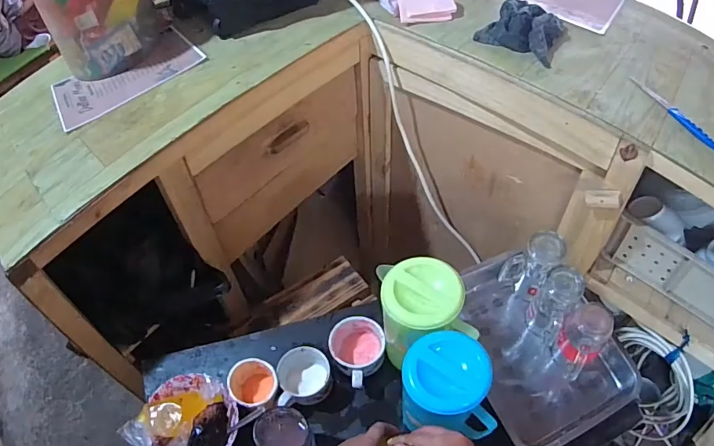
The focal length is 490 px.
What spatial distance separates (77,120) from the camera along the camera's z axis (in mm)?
763

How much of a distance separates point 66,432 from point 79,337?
3.819 ft

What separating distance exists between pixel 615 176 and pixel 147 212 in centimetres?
77.2

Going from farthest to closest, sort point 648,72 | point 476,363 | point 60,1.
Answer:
point 648,72
point 60,1
point 476,363

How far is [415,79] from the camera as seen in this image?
0.924 m

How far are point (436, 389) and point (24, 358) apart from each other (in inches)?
75.95

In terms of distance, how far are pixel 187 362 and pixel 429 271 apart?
0.463m

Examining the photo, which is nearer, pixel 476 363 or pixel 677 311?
pixel 476 363

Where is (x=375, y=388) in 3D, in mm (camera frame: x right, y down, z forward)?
(30, 271, 764)

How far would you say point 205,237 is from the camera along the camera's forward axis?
34.04 inches

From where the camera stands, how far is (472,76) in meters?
0.809

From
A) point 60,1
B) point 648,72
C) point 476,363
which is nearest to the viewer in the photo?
point 476,363

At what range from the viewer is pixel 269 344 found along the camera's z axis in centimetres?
81.6

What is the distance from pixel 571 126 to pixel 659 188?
0.386 m

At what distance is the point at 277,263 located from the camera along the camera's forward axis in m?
1.171

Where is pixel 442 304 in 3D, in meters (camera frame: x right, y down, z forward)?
(0.111, 0.107, 0.617)

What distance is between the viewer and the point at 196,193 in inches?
31.74

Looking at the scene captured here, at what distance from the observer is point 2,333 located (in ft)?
5.773

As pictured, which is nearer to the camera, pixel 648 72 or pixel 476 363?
pixel 476 363

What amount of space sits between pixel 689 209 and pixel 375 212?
0.825 meters

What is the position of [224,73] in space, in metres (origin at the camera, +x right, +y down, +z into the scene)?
(-0.235, -0.263, 0.806)

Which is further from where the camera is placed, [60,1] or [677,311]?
[677,311]

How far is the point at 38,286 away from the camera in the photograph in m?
0.613
